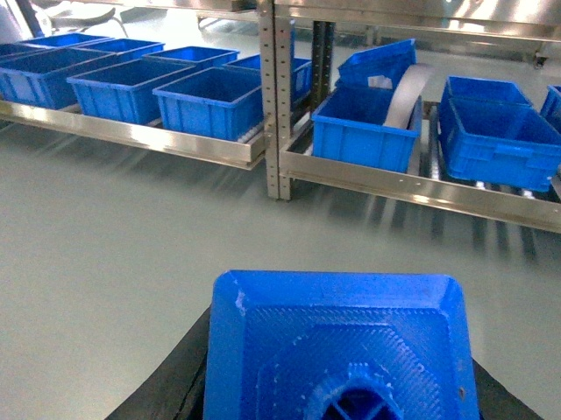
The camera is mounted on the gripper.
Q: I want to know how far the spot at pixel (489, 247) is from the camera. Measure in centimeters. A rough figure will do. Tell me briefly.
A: It's roughly 145 cm from the lens.
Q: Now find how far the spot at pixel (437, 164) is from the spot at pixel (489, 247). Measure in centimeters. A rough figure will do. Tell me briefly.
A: 43 cm
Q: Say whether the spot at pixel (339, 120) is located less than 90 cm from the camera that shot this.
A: No
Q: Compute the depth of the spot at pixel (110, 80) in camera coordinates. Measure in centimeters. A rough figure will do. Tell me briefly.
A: I'd estimate 166 cm.
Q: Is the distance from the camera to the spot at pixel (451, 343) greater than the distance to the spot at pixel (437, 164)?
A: No
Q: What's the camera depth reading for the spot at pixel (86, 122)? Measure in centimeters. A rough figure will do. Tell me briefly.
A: It's roughly 152 cm from the lens.
